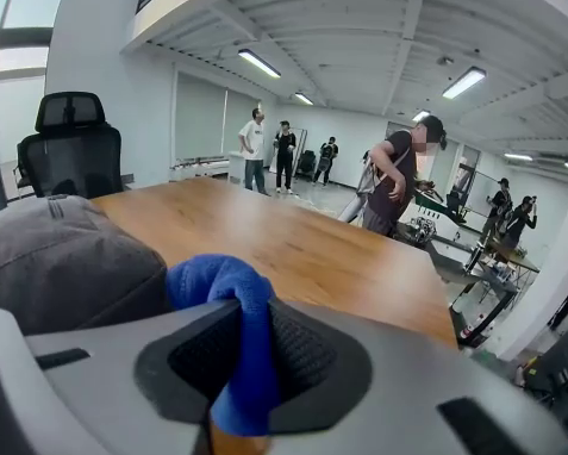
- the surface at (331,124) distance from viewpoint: 5.2 m
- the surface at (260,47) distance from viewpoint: 2.2 m
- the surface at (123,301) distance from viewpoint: 0.1 m
